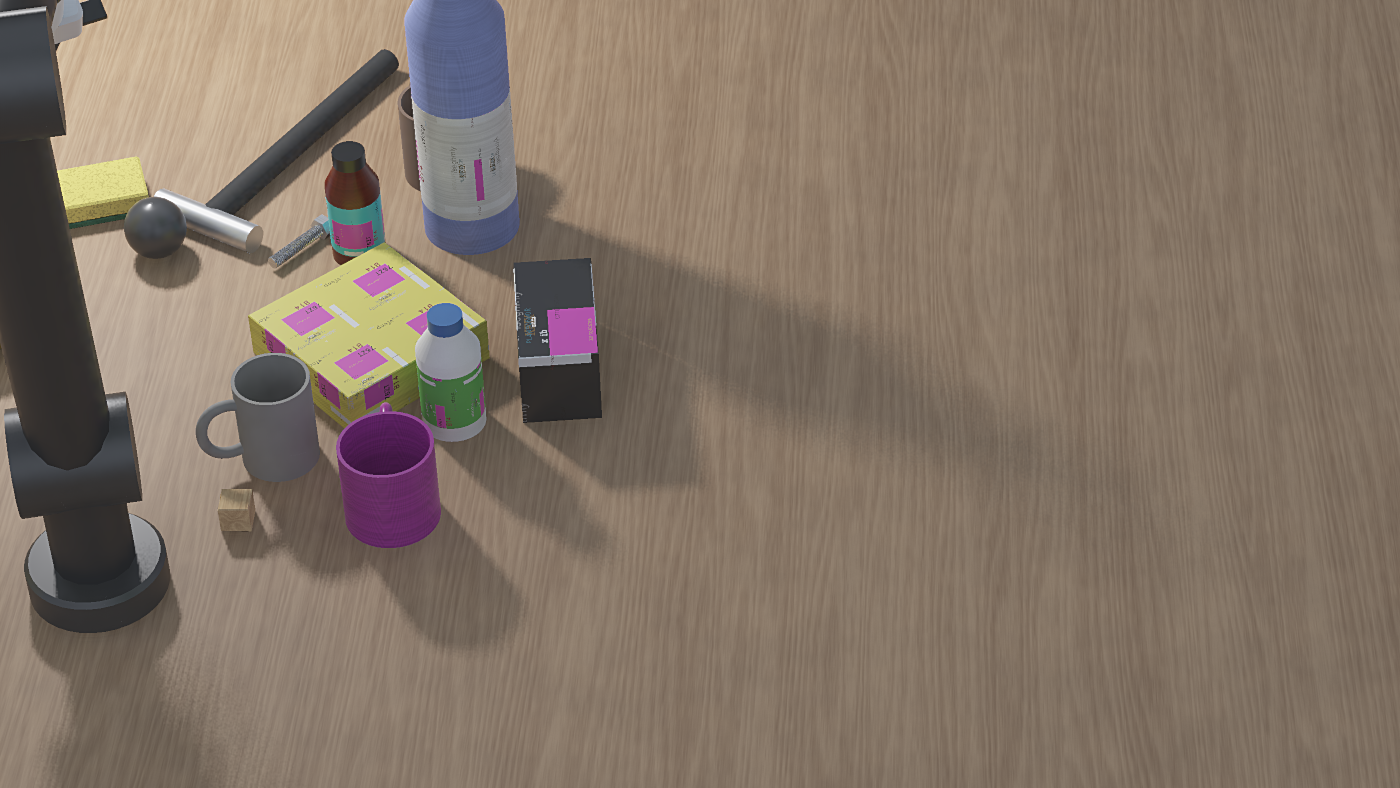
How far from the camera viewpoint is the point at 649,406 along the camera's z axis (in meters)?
2.774

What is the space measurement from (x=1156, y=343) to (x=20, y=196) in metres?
1.067

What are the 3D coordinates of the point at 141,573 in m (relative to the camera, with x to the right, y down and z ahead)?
(-0.451, 0.145, 2.584)

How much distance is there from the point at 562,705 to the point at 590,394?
1.099 ft

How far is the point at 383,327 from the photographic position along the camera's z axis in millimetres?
2790

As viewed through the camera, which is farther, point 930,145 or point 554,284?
point 930,145

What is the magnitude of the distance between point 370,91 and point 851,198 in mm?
490

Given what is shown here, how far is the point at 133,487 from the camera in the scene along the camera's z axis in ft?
8.211

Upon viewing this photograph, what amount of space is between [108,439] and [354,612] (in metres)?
0.253

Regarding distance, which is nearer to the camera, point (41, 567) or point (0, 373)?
point (41, 567)

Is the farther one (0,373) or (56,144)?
(56,144)

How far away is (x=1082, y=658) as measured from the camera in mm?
2542

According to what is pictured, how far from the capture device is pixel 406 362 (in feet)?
9.038

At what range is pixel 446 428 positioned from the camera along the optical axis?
8.973 feet

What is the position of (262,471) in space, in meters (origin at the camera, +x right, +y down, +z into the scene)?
(-0.370, 0.065, 2.707)

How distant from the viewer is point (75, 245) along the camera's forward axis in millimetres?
2954

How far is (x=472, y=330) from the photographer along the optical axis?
2.789m
